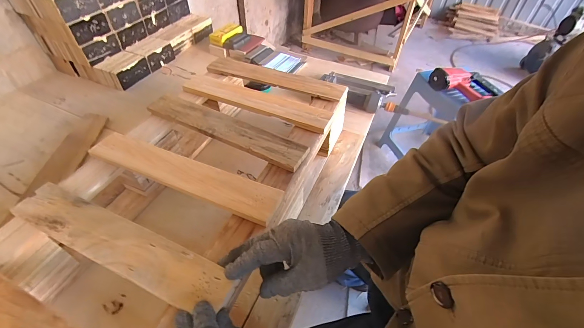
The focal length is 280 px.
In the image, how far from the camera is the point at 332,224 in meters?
0.366

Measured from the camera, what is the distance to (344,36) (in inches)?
88.89

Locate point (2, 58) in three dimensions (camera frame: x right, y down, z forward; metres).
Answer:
(-0.785, -0.286, 0.755)

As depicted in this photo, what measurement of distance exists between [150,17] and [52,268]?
2.623 feet

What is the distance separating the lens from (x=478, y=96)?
113.5 cm

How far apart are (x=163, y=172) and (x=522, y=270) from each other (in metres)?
0.459

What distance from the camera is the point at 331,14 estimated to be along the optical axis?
6.735ft

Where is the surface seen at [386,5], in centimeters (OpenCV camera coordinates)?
(61.9, -103.9, 182.8)

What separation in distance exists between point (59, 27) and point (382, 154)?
138.9cm

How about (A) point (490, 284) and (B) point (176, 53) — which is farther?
(B) point (176, 53)

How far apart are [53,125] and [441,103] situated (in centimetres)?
132.5

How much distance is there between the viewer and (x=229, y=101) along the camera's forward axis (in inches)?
23.69

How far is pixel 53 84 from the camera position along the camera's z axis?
0.834 m

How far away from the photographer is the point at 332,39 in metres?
2.297

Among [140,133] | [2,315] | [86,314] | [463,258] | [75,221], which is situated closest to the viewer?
[463,258]

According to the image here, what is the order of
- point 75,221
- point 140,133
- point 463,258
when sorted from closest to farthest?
point 463,258
point 75,221
point 140,133

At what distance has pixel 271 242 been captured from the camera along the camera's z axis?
0.325 meters

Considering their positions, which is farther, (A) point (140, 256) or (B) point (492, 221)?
(A) point (140, 256)

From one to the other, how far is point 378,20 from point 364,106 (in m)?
1.603

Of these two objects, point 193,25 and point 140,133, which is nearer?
point 140,133

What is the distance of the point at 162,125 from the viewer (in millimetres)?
562

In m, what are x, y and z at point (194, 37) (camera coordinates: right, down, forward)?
(-0.353, -0.457, 1.005)

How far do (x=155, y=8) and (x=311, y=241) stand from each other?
0.956 m
